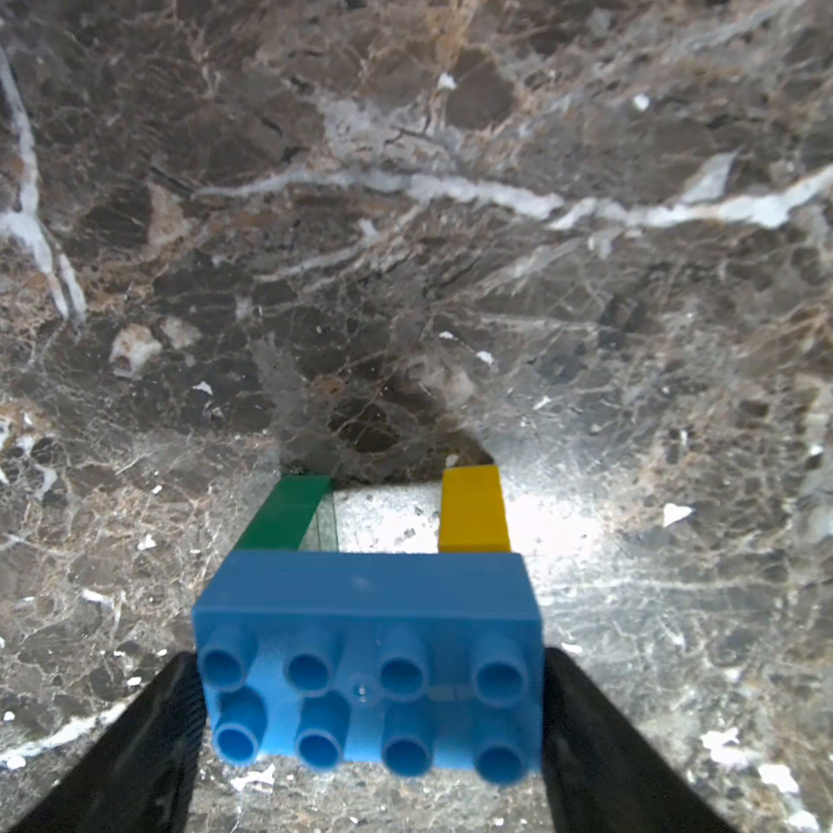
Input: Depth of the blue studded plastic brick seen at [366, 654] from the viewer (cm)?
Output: 8.0 cm.
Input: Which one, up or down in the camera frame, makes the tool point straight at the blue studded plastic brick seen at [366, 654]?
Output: Up.
